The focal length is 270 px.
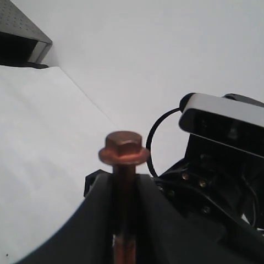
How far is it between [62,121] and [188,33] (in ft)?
1.215

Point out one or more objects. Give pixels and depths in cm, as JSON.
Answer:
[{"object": "bolt", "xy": [123, 157], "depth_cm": 9.8}]

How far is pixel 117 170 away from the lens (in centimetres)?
10.0

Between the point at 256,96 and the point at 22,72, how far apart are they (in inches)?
21.81

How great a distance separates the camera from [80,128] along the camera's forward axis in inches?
24.82

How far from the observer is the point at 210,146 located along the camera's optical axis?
200mm

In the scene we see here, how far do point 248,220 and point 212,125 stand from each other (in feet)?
0.231

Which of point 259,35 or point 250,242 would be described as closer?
point 250,242

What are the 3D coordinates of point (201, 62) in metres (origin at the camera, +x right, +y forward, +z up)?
(0.169, 0.670, 0.171)

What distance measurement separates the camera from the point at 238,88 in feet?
2.154

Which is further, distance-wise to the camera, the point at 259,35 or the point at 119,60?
the point at 119,60

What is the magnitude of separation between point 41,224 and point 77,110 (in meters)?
0.368

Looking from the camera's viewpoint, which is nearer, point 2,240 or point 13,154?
point 2,240

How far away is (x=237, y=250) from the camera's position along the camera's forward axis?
16.1 cm

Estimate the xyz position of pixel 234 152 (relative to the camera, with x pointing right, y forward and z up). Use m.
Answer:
(0.067, 0.183, -0.013)

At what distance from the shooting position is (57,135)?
54.4 cm

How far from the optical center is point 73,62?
31.06 inches

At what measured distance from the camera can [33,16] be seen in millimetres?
806
